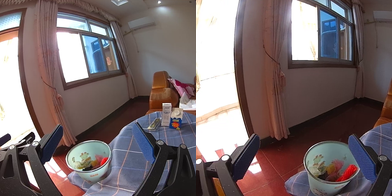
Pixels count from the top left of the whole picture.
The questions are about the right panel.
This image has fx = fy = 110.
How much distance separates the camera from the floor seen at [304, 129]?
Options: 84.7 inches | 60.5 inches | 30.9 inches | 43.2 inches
60.5 inches

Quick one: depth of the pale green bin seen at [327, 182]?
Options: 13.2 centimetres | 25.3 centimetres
25.3 centimetres

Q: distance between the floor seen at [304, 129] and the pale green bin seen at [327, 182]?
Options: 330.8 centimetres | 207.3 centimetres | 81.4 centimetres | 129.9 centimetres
129.9 centimetres

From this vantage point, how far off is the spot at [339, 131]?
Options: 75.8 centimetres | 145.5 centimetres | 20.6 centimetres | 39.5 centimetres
145.5 centimetres

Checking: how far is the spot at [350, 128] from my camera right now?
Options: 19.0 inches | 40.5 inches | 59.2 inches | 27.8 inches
59.2 inches

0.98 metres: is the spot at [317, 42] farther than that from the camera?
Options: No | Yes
Yes

